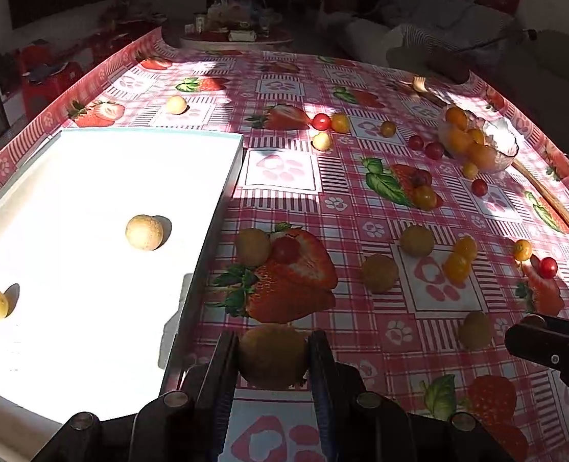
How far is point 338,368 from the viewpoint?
0.091m

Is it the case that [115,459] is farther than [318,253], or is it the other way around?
[318,253]

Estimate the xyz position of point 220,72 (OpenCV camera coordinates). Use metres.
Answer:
(-0.111, -0.286, 0.508)

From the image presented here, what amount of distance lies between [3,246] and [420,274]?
344mm

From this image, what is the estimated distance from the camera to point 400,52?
1.296m

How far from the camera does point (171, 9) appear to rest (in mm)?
3441

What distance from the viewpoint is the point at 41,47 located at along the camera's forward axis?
1386mm

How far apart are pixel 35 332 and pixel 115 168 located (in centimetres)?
17.6

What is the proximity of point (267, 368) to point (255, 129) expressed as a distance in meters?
0.304

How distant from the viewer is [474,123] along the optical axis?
1.310 feet

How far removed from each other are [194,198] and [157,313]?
0.109m

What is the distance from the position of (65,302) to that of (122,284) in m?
0.044

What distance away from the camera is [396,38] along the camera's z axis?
141.4cm

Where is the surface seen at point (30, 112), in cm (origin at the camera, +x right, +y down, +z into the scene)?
(-169.0, -85.7, 151.2)

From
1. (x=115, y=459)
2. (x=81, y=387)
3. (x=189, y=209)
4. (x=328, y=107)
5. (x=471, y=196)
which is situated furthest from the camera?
(x=328, y=107)

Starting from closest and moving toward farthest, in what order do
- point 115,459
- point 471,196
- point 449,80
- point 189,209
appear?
point 115,459 → point 189,209 → point 471,196 → point 449,80

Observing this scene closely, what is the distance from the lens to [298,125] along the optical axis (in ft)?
1.216

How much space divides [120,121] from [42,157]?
0.137 m

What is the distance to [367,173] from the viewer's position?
1.018 ft

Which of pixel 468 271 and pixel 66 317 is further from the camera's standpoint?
pixel 468 271

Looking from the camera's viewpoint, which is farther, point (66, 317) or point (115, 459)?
point (66, 317)

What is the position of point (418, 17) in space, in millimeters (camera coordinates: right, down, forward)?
(1182, -1917, 2139)

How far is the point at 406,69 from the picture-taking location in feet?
4.180
